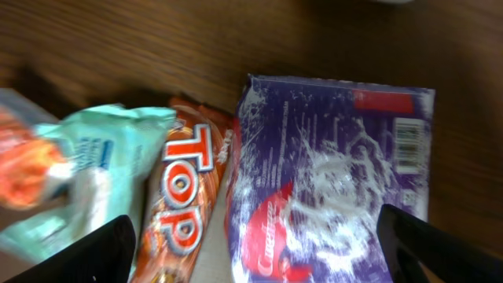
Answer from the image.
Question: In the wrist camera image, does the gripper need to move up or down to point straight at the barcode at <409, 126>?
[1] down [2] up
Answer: [2] up

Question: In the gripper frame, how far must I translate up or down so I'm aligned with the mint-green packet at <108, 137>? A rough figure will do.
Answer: Up 1 centimetre.

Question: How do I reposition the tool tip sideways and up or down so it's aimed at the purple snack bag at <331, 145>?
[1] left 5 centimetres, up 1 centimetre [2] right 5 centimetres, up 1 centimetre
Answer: [2] right 5 centimetres, up 1 centimetre

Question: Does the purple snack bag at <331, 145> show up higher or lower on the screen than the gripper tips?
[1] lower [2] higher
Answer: [2] higher

